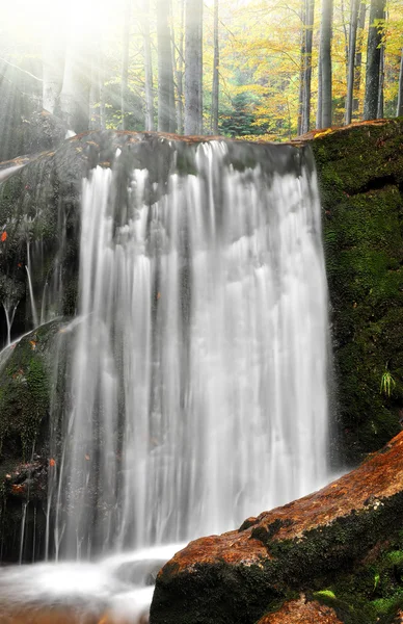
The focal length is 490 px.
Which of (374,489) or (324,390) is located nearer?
(374,489)

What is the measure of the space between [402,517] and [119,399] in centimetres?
345

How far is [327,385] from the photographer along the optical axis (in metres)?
5.56

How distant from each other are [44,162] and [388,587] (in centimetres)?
574

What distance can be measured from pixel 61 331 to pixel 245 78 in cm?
2549

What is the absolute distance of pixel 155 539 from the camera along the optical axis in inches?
194

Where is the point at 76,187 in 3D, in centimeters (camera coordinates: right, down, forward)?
(-148, -147, 577)

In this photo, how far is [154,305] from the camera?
558 centimetres

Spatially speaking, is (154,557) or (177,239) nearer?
(154,557)

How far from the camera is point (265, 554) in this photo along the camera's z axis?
100 inches

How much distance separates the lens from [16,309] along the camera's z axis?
6004 mm

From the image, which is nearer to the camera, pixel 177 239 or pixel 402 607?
pixel 402 607

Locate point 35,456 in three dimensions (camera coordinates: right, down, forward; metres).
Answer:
(-1.66, 1.44, 4.91)

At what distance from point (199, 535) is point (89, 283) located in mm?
2945

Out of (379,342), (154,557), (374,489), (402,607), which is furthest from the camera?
(379,342)

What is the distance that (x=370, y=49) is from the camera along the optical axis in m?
9.08

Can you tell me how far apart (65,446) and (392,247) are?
4281mm

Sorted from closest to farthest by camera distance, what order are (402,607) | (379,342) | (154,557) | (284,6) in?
(402,607) → (154,557) → (379,342) → (284,6)

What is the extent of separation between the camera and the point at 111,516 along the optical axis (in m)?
4.93

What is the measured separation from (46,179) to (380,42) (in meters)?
7.67

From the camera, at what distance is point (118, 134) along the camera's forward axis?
5969mm

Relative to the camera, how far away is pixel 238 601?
2.48 m

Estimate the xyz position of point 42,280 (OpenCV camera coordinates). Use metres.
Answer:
(-1.93, -0.38, 5.91)
